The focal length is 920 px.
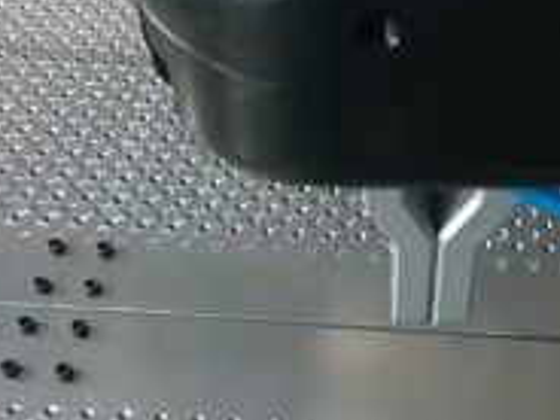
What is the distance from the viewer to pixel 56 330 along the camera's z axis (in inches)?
21.57

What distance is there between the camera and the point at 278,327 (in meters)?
0.541

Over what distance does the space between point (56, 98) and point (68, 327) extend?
0.679ft

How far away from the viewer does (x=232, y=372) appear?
1.710 ft

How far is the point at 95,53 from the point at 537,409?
428mm

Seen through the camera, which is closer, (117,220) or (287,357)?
(287,357)

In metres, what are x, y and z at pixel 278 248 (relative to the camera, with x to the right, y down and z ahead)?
(-0.001, 0.024, 0.582)

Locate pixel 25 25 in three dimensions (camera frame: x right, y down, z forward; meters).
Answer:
(-0.196, -0.142, 0.750)

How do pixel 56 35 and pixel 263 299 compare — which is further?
pixel 56 35

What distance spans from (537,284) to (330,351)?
0.136m

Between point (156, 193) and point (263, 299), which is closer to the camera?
point (263, 299)

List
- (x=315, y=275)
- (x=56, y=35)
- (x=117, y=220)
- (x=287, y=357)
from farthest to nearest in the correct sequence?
(x=56, y=35), (x=117, y=220), (x=315, y=275), (x=287, y=357)

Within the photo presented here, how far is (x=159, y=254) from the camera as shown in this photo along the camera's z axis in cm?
58.5

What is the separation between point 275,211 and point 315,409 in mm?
150

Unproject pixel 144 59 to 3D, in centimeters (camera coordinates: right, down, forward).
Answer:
(-10.1, -11.3, 71.7)

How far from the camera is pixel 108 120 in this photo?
67.2 centimetres

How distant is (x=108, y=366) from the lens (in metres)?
0.529

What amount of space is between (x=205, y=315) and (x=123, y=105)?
0.203 meters

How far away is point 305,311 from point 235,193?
10.9cm

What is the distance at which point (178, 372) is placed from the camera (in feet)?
1.717

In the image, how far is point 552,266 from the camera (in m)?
0.562

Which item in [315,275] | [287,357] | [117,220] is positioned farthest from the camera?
[117,220]

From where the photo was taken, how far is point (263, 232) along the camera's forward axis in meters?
0.593
